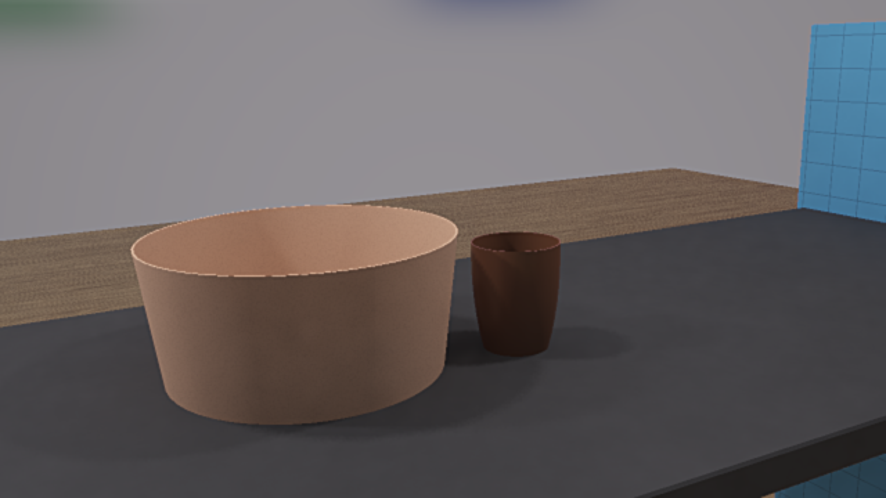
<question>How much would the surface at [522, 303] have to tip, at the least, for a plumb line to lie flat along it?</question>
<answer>5 degrees</answer>
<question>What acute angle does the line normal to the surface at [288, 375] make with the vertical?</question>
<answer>83 degrees</answer>
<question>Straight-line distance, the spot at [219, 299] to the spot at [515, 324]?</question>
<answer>250 millimeters</answer>
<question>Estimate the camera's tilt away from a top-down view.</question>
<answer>76 degrees</answer>
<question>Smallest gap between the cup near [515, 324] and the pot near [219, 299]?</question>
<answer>17 millimeters</answer>
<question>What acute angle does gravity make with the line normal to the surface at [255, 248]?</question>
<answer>83 degrees</answer>
